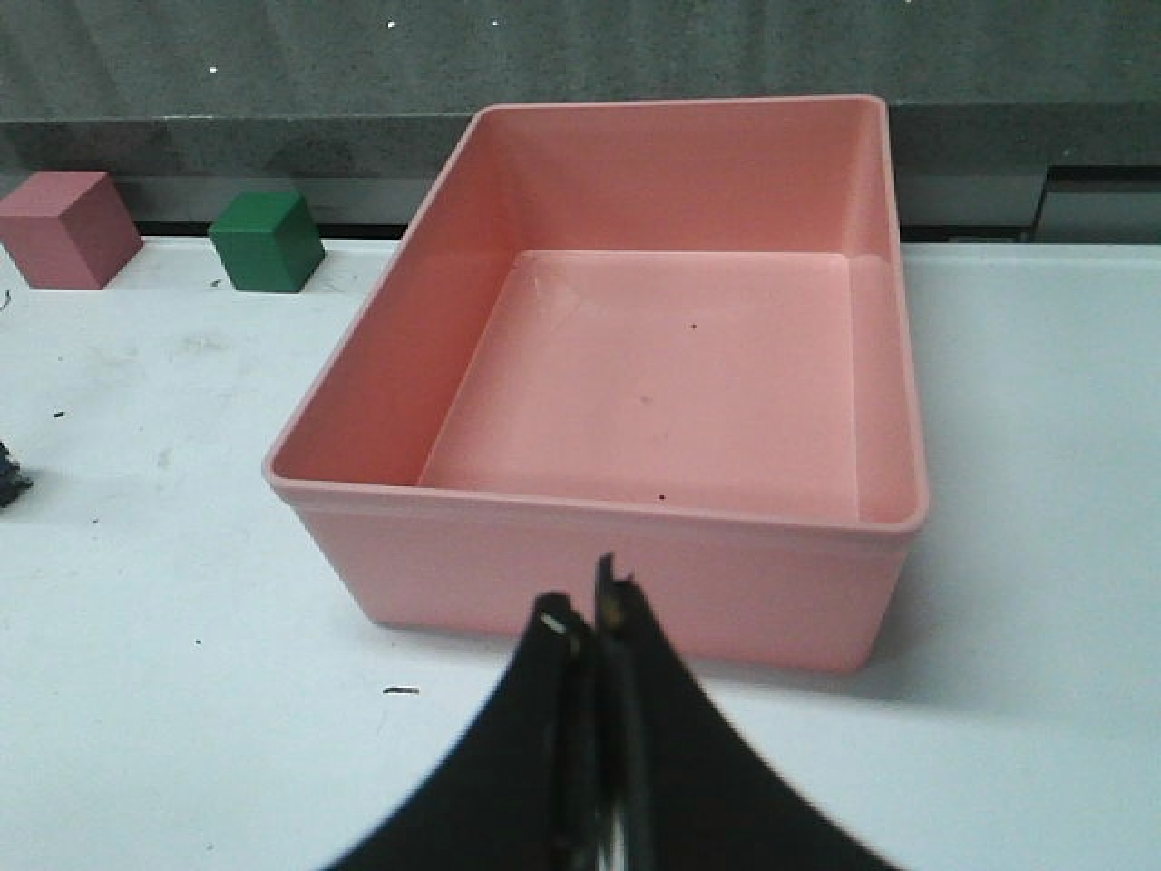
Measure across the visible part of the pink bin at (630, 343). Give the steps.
True size ≈ 23.7 cm
Edges: (316, 382), (913, 382)
Size in the image = 913 - 316 = 597 px
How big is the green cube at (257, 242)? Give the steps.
True size ≈ 6.9 cm
Edges: (213, 242), (320, 242)
Size in the image = 320 - 213 = 107 px
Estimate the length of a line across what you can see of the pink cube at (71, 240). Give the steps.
True size ≈ 8.0 cm
Edges: (71, 173), (71, 287)
Size in the image = 287 - 173 = 114 px
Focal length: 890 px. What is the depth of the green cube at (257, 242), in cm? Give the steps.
Depth = focal length * true size / size in the image = 890 * 6.9 / 107 = 57.4 cm
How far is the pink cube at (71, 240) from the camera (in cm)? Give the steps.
Depth = focal length * true size / size in the image = 890 * 8.0 / 114 = 62.5 cm
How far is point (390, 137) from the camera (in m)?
0.587
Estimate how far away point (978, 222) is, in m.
0.569
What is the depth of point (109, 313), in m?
0.619
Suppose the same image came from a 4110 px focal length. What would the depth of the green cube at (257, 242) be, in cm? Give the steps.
Depth = focal length * true size / size in the image = 4110 * 6.9 / 107 = 265.0 cm
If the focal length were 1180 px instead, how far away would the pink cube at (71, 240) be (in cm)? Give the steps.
Depth = focal length * true size / size in the image = 1180 * 8.0 / 114 = 82.8 cm
